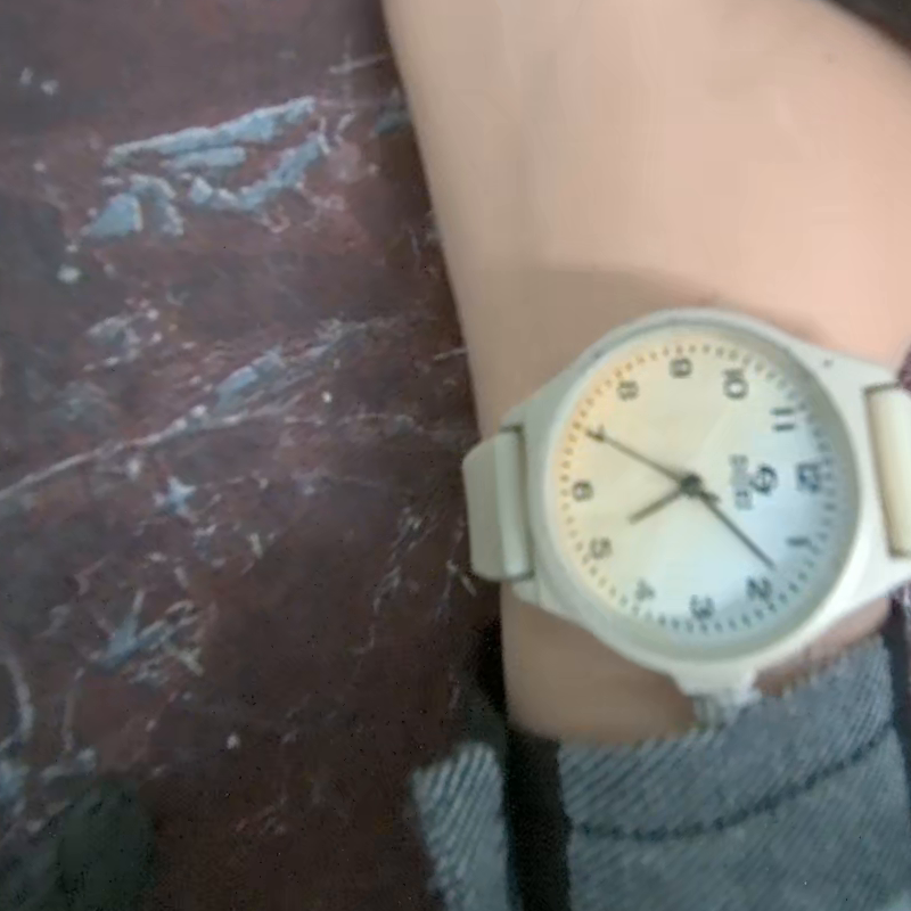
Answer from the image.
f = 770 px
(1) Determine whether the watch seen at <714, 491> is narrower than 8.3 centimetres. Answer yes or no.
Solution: Yes
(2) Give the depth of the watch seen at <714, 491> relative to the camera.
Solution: About 0.078 metres from the camera.
